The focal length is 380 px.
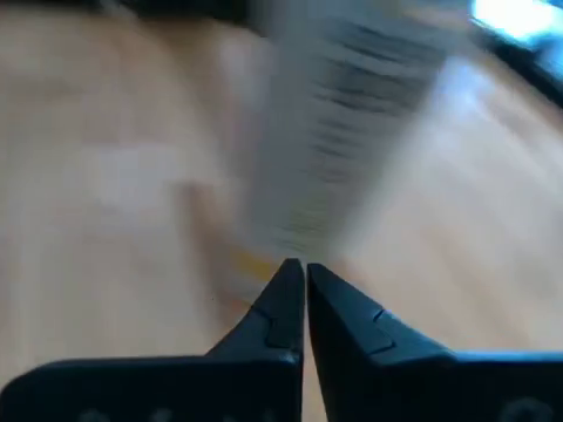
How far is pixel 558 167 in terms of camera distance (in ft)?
1.102

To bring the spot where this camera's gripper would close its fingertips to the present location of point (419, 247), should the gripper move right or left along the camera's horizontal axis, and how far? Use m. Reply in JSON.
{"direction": "right", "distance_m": 0.078}

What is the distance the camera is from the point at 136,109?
0.269 metres

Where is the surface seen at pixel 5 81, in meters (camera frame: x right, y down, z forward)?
(-0.192, -0.090, 0.260)

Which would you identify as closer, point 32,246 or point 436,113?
point 32,246

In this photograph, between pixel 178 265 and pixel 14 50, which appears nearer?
pixel 178 265

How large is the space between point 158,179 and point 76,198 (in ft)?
0.153

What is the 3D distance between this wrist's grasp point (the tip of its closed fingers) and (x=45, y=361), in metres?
0.127

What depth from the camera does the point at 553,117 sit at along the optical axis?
394mm

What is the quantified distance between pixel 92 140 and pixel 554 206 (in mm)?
342

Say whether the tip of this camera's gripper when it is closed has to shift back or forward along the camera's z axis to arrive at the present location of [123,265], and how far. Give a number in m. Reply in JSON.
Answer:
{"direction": "forward", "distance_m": 0.084}

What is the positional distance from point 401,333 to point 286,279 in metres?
0.032

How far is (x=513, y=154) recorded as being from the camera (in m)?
0.333

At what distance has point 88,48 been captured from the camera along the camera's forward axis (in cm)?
30.4

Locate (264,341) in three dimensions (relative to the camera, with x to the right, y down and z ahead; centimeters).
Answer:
(-0.3, 2.1, 6.1)

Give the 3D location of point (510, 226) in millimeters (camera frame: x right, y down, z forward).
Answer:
(164, 11, 273)

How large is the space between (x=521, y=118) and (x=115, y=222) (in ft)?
1.257

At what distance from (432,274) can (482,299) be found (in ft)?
0.106

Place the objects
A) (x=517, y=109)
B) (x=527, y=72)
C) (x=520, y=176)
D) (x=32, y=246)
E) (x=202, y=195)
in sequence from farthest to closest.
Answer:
(x=527, y=72) → (x=517, y=109) → (x=520, y=176) → (x=202, y=195) → (x=32, y=246)

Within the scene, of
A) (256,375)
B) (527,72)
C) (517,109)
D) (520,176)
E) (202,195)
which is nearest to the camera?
(256,375)

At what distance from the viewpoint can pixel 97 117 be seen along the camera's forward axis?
25.6 cm

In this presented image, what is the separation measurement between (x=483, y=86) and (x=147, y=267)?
1.280 feet

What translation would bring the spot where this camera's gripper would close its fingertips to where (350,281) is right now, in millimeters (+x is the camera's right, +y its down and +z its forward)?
(29, 21, 106)

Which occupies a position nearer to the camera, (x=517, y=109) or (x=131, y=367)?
(x=131, y=367)

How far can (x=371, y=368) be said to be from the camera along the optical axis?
0.184 ft

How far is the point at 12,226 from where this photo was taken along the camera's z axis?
0.193 m

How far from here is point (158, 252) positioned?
0.661 ft
